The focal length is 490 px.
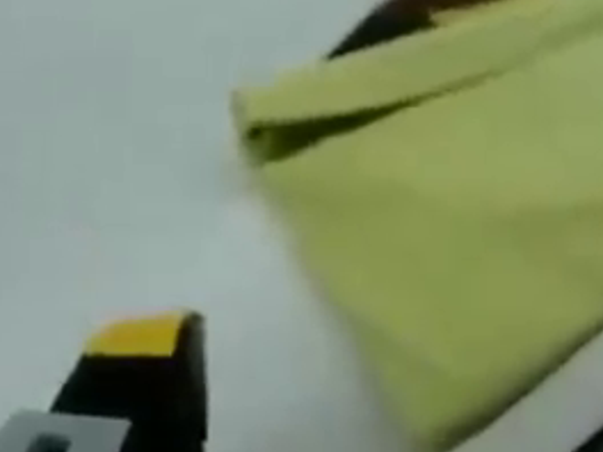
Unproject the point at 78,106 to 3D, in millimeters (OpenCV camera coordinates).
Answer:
(-133, -59, 256)

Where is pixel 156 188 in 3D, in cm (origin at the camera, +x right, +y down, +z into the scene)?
(-7.1, -1.5, 23.0)

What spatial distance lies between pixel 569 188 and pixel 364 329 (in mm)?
118

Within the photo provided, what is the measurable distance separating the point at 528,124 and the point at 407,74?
0.068 metres

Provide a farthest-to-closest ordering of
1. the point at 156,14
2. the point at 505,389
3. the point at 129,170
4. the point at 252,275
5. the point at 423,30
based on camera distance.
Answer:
the point at 156,14 > the point at 423,30 > the point at 129,170 > the point at 252,275 > the point at 505,389

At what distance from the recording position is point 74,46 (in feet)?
0.911

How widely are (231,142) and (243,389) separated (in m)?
0.117

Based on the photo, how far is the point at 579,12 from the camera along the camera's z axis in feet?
0.844

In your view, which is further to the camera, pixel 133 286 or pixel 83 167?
pixel 83 167

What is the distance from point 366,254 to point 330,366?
0.049 meters

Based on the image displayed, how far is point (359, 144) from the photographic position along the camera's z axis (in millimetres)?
224

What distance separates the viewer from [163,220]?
0.729 ft

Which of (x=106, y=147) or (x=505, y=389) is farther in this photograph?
(x=106, y=147)

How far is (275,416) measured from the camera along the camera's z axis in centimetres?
18.2

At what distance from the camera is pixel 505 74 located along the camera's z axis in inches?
9.42

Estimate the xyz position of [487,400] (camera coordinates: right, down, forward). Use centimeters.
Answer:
(6.6, 7.1, 17.1)

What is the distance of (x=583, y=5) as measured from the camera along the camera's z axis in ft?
0.851

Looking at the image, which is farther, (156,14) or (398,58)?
(156,14)

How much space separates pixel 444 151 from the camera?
0.219m

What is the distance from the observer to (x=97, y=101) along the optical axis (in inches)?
10.09

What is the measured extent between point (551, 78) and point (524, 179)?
7.5cm

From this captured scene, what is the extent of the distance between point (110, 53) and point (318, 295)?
19.3 centimetres

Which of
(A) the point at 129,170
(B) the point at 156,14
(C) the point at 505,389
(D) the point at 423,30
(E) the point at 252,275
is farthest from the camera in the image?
(B) the point at 156,14
